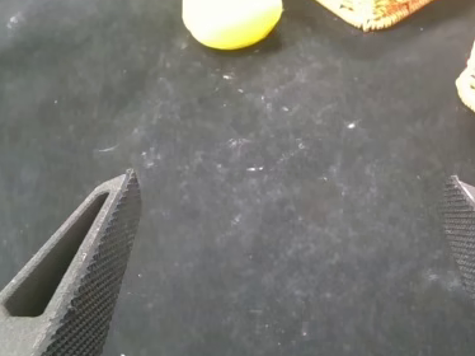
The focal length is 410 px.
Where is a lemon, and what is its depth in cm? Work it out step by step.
Pixel: (233, 9)
Opposite edges: (182, 13), (281, 13)
Size in pixels = 281 - 182 = 99 px
True size ≈ 8.2 cm
Depth = focal length * true size / size in pixels = 410 * 8.2 / 99 = 34.0 cm
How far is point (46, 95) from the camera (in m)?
0.38
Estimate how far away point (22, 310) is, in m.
0.09
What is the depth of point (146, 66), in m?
0.37
